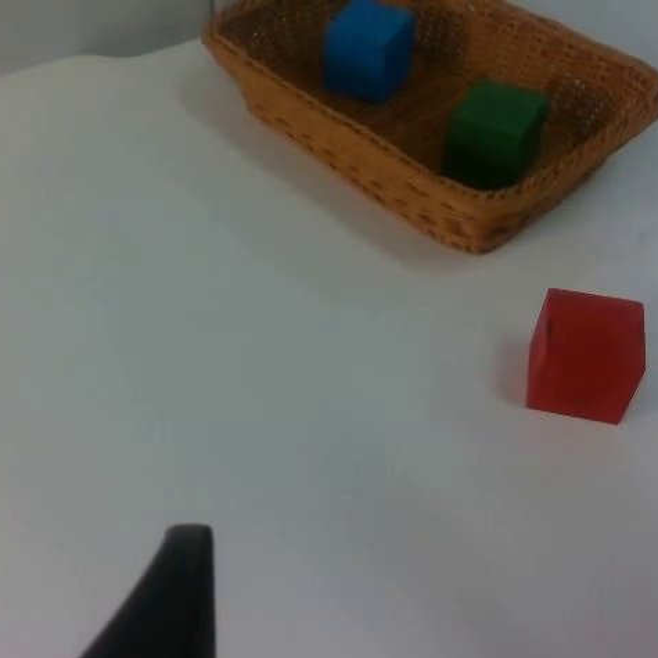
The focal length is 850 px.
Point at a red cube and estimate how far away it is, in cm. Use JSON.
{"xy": [586, 355], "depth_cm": 44.2}
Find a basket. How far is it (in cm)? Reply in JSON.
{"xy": [341, 146], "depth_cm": 56.7}
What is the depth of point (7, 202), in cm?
61.3
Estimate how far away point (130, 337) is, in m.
0.526
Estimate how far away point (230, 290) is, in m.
0.548
